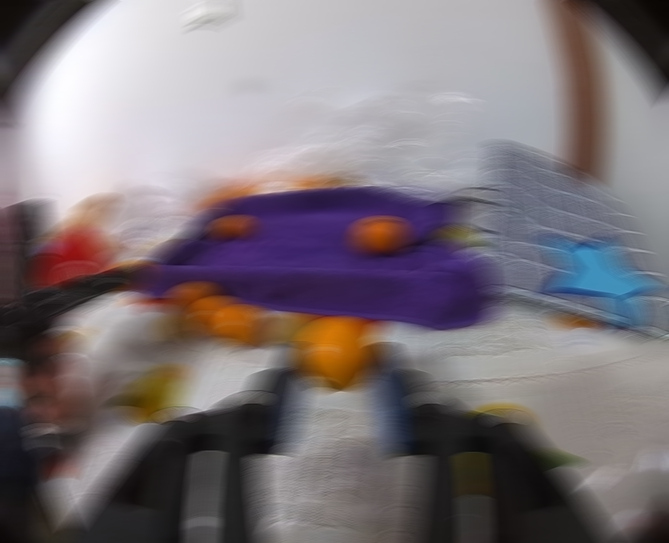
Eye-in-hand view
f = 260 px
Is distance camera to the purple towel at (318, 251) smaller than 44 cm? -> Yes.
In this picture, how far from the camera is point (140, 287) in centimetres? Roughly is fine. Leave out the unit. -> 27
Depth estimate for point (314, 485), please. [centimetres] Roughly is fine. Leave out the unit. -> 10
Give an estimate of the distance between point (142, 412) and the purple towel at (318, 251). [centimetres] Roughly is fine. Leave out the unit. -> 24
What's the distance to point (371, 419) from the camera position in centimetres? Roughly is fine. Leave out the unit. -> 14
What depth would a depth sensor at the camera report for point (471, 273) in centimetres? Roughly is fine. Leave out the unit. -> 17
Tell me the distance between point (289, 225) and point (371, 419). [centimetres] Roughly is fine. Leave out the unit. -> 29
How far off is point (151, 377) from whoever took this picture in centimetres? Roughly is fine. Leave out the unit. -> 17
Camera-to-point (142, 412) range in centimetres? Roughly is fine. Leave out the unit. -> 14
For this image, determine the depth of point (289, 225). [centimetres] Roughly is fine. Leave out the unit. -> 35
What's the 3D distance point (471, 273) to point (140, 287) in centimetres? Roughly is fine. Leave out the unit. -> 37
